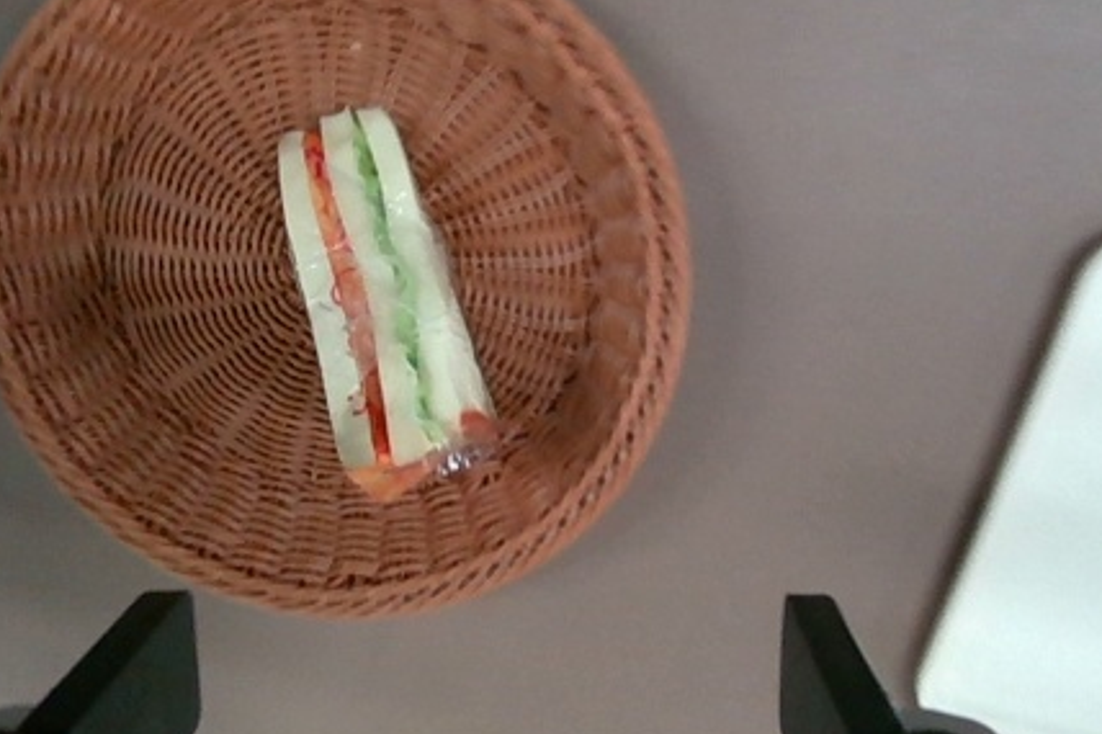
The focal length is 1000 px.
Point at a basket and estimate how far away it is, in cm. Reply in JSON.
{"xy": [137, 312], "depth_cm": 45.0}
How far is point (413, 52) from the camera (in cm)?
41.3
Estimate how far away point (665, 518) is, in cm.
47.1
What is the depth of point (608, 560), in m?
0.477
